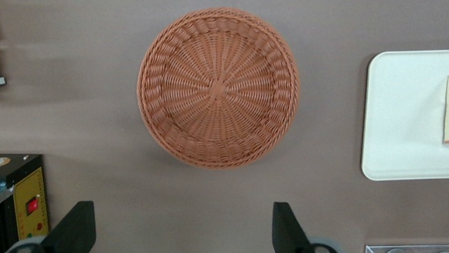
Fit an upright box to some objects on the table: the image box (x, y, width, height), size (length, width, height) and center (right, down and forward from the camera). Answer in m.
- brown wicker basket: [137, 8, 162, 161]; [0.283, 0.282, 0.059]; [-0.012, -0.067, 0.568] m

